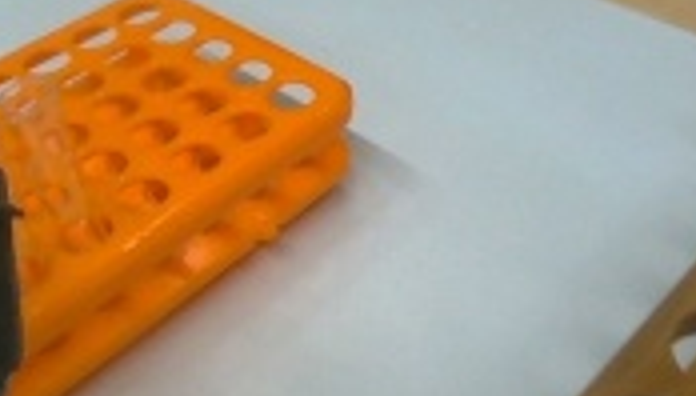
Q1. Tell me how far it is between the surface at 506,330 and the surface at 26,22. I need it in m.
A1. Straight line: 0.303 m.

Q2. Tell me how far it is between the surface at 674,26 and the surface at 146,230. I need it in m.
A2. Straight line: 0.317 m.

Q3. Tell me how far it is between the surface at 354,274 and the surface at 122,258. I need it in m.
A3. Straight line: 0.088 m.

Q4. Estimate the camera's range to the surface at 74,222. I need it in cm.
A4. The depth is 26.3 cm.

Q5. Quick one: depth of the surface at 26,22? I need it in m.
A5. It's roughly 0.449 m from the lens.

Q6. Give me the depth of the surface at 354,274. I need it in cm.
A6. About 31.5 cm.

